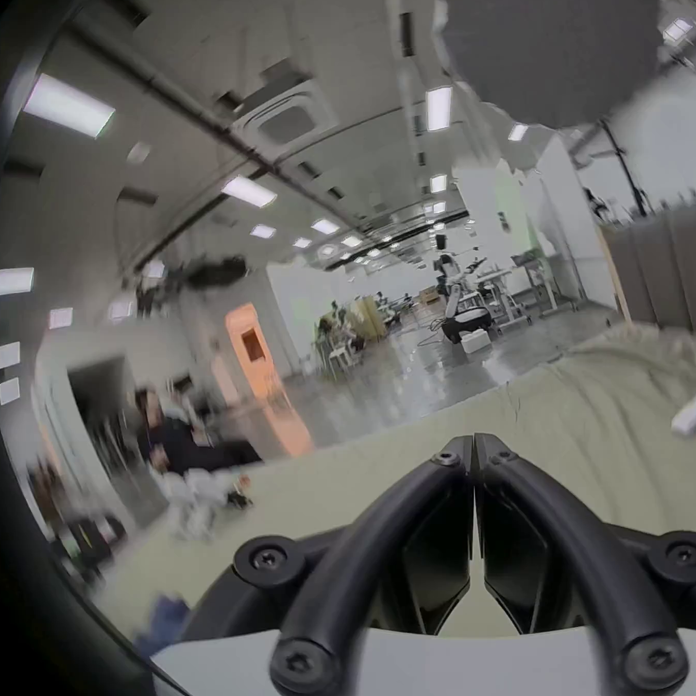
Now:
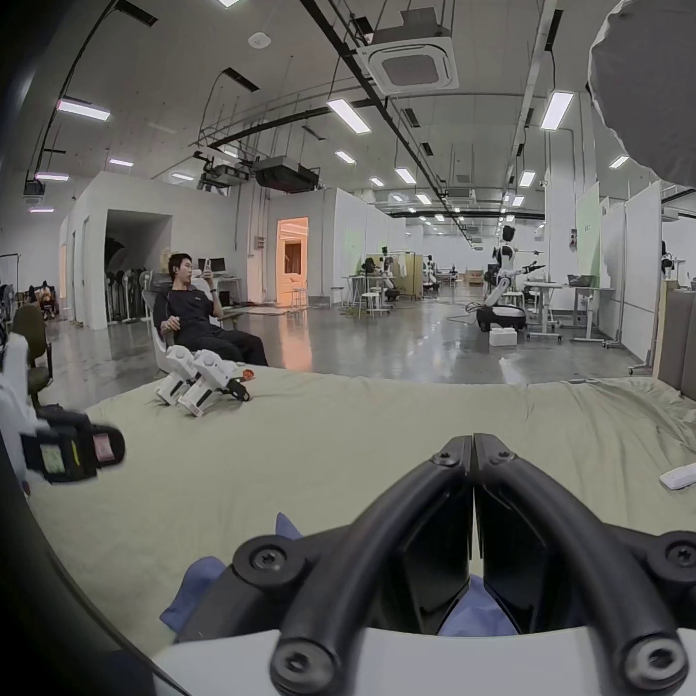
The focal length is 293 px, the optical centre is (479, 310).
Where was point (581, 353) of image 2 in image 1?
[554, 325]
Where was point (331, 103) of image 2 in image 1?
[227, 187]
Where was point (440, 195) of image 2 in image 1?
[365, 232]
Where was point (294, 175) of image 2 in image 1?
[222, 269]
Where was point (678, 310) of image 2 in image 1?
[623, 248]
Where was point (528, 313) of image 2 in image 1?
[491, 308]
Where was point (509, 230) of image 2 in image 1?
[440, 238]
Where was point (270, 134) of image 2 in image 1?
[185, 238]
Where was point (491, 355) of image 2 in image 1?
[472, 363]
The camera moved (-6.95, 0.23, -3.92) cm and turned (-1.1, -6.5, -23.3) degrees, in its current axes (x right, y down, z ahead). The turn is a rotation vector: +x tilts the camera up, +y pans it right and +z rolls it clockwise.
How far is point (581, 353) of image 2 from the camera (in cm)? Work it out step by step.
Same point in image 1: (554, 325)
Lens distortion: small
Without the rotation = (554, 325) rotated by (1.1, 6.5, 23.3) degrees = (578, 356)
Disparity in x = 578 - 581 = -3 px, too small to triangulate
Depth by eye ≈ 313.5 cm
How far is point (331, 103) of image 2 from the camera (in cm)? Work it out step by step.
Same point in image 1: (227, 187)
Lens distortion: too large to triangulate
Depth by eye ≈ 319.8 cm
